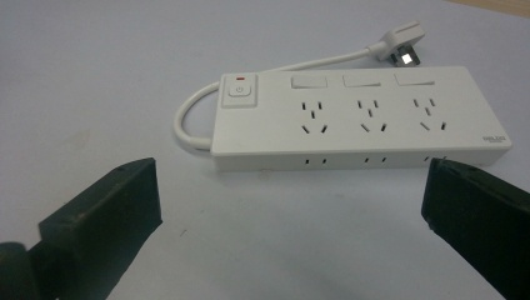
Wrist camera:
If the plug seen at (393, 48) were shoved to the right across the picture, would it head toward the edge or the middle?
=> The edge
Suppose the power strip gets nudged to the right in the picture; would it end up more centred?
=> No
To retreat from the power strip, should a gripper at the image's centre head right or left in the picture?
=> Left
